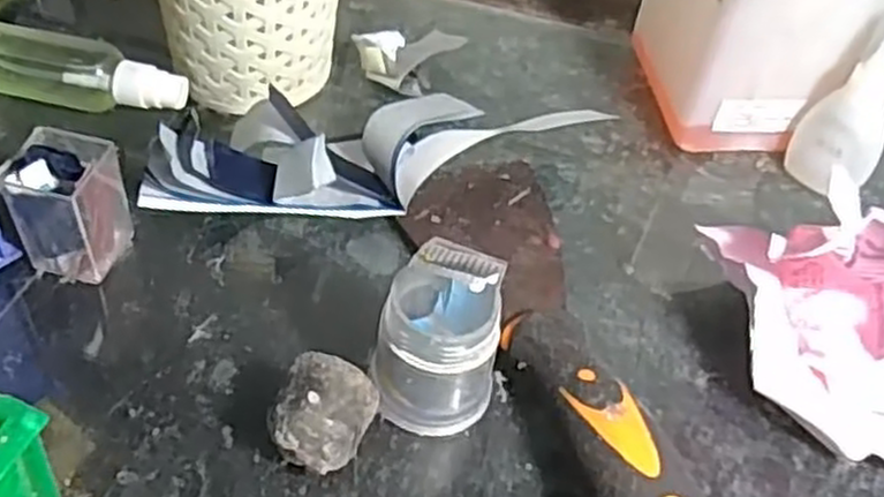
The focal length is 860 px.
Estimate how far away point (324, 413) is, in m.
0.272
